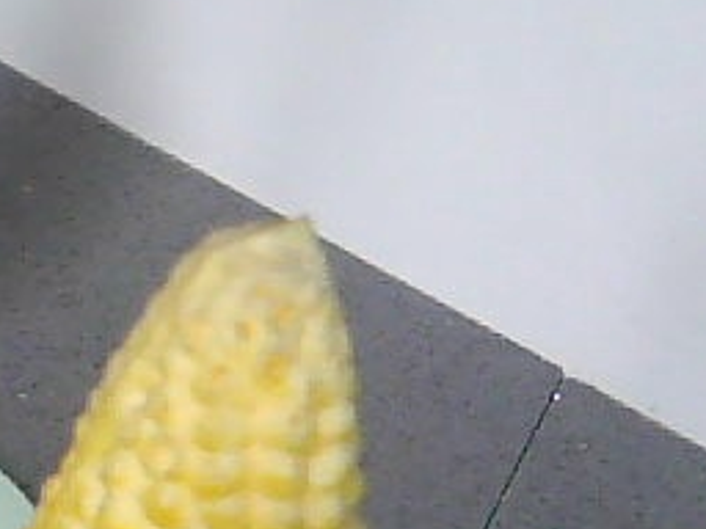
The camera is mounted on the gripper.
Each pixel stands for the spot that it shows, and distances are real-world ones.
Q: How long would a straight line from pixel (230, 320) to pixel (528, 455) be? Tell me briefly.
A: Going straight from pixel (230, 320) to pixel (528, 455) covers 621 millimetres.
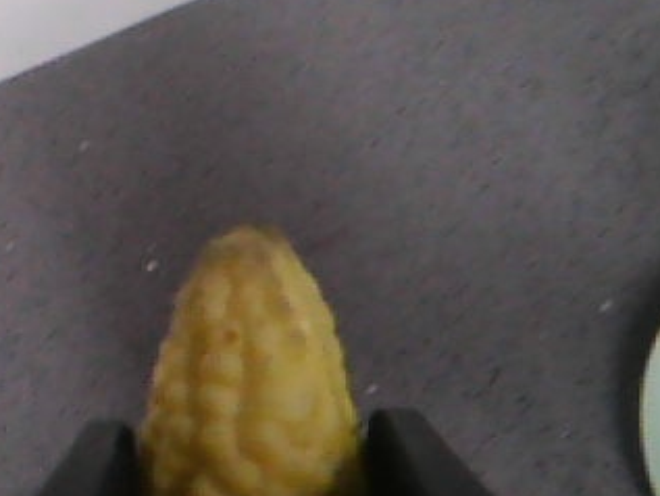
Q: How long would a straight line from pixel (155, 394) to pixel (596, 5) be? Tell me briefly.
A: Going straight from pixel (155, 394) to pixel (596, 5) covers 486 millimetres.
